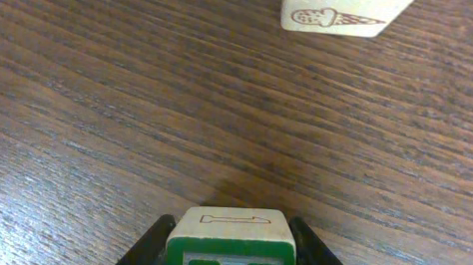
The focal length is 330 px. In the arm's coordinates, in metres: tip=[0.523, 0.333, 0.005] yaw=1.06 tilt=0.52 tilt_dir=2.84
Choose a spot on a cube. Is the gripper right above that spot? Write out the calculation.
Cube: pixel (230, 258)
Going straight down, the gripper lands at: (227, 232)
Offset right in the image ≈ 0.003 m
Offset up in the image ≈ 0.001 m
Image right, in the arm's axes = (cos(yaw), sin(yaw)) = (cos(1.06), sin(1.06)) = (0.489, 0.872)
Image up, in the arm's axes = (-sin(yaw), cos(yaw)) = (-0.872, 0.489)
Move = offset right * image right + offset up * image up = 0.003 * (0.489, 0.872) + 0.001 * (-0.872, 0.489) = (0.001, 0.003) m
New position = tip + move = (0.523, 0.333) + (0.001, 0.003) = (0.524, 0.336) m
Distance to move = sqrt(0.001^2 + 0.003^2) = 0.003 m
Lined up (within 0.02 m)? 0.003 < 0.02, so yes
